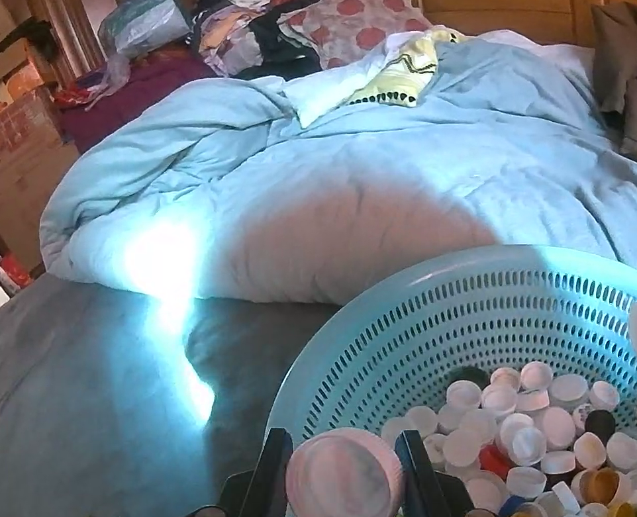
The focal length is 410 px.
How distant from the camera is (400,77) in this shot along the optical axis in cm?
82.2

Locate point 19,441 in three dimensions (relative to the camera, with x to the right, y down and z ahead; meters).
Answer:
(-0.478, 0.256, 0.463)

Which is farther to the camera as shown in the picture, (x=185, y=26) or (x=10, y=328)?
(x=185, y=26)

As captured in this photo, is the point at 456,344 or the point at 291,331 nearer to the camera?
the point at 456,344

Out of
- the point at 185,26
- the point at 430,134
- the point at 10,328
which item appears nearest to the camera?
the point at 430,134

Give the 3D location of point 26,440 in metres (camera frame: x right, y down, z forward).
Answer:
(-0.460, 0.251, 0.462)

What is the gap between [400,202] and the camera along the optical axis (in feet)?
1.61

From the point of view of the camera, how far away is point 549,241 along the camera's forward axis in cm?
37.1

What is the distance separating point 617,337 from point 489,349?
0.13 metres

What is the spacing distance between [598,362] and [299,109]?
81.6 cm

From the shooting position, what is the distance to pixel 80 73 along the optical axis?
149.9 cm

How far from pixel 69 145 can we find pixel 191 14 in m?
0.72

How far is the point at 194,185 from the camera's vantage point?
33.21 inches

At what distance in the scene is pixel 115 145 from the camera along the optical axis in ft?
2.48

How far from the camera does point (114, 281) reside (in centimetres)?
69.4

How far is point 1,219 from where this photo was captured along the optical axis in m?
1.20

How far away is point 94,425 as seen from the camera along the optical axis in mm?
455

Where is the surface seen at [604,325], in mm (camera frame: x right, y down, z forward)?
(256, 49, 297)

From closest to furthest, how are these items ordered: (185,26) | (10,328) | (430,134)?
(430,134)
(10,328)
(185,26)

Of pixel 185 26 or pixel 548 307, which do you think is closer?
pixel 548 307

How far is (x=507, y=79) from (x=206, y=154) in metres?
0.64

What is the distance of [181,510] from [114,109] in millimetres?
1402

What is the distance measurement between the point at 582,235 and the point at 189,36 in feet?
5.29
